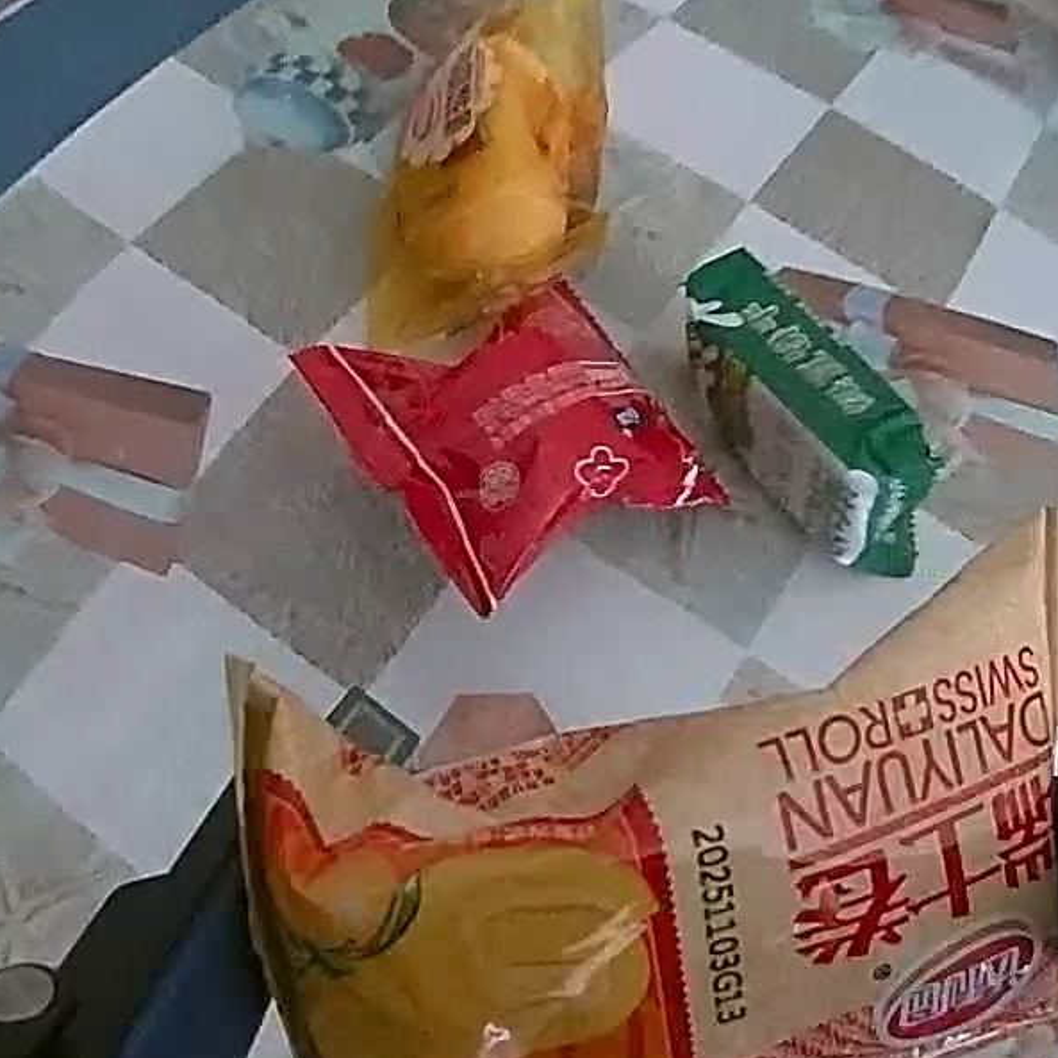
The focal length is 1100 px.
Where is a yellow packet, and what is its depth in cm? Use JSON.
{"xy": [502, 138], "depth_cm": 25.4}
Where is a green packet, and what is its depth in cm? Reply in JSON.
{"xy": [819, 427], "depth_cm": 23.7}
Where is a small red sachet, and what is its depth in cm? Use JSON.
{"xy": [543, 427], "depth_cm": 21.7}
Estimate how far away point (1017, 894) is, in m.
0.098
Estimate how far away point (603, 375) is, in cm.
23.7
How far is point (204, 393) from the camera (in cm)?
26.0
